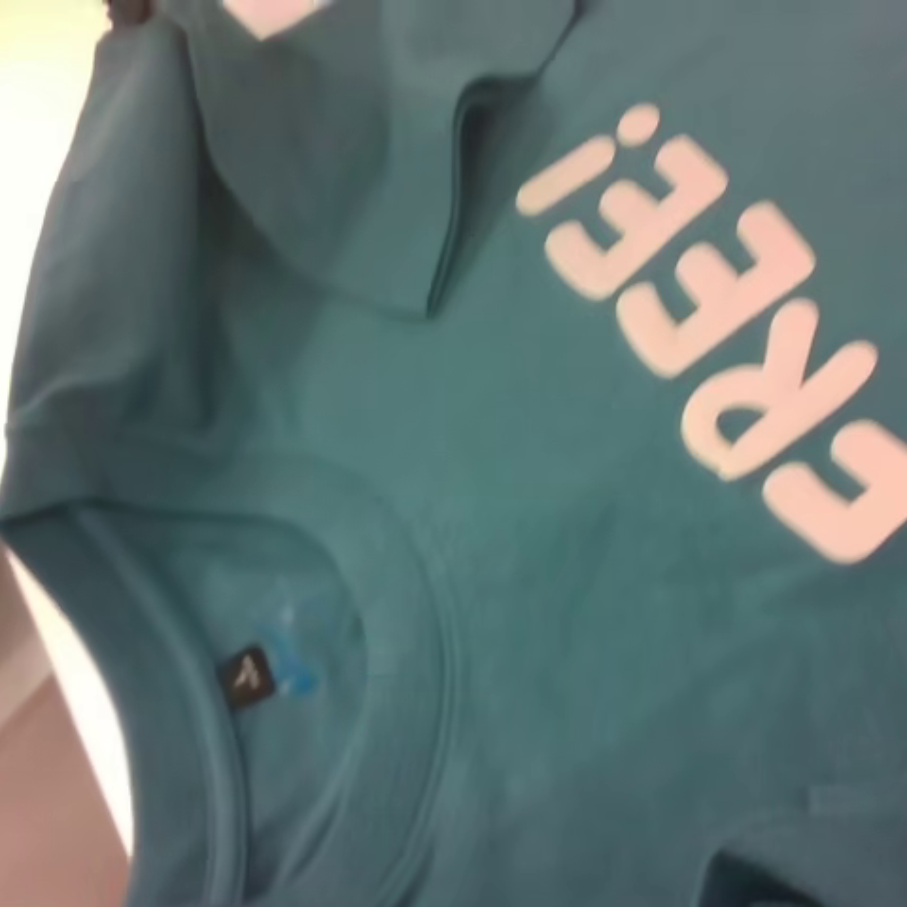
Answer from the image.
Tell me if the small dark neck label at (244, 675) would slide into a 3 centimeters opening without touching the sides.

yep

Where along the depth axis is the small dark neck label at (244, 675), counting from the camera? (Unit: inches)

13 inches

